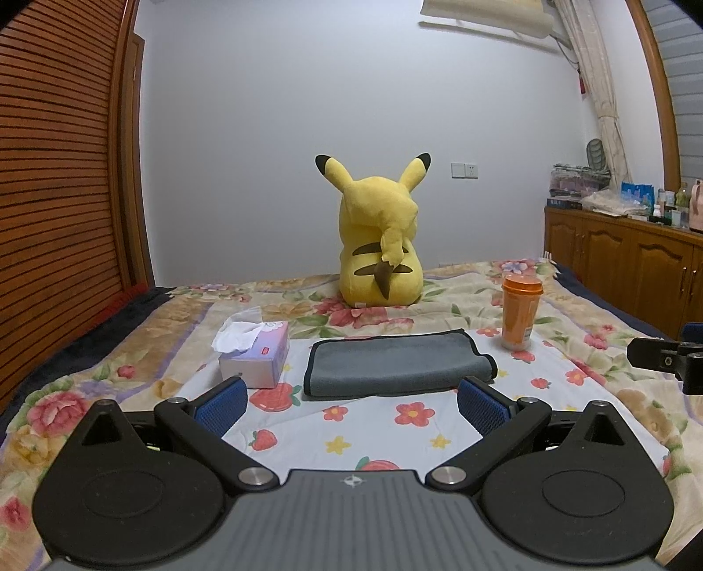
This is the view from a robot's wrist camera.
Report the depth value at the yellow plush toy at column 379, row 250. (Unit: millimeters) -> About 876 millimeters.
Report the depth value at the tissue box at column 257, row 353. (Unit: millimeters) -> About 501 millimeters.
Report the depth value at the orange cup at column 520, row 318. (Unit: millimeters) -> About 566 millimeters.
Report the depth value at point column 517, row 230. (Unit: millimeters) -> About 1931 millimeters.
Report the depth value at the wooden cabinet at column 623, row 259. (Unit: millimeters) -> About 1205 millimeters.
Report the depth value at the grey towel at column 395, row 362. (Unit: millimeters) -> About 555 millimeters.
